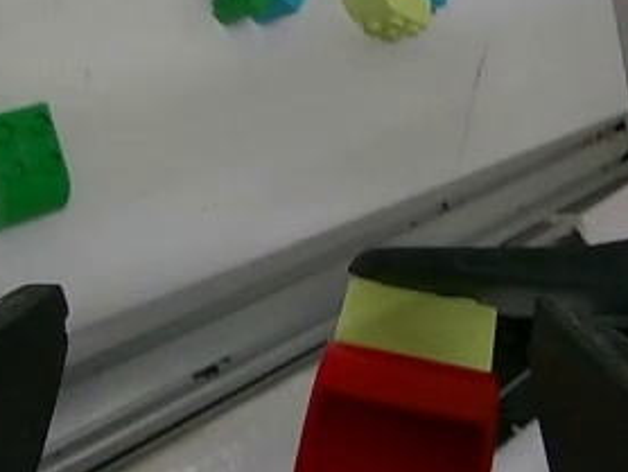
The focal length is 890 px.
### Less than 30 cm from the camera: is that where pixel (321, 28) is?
No.

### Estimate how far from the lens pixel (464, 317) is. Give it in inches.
Looks like 7.0 in.

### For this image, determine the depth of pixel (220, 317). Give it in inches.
18.3 in, roughly.

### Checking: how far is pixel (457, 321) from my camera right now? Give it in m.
The camera is 0.178 m from pixel (457, 321).

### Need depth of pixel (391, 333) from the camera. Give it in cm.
Roughly 17.7 cm.

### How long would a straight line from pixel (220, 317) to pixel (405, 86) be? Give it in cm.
I get 20.2 cm.

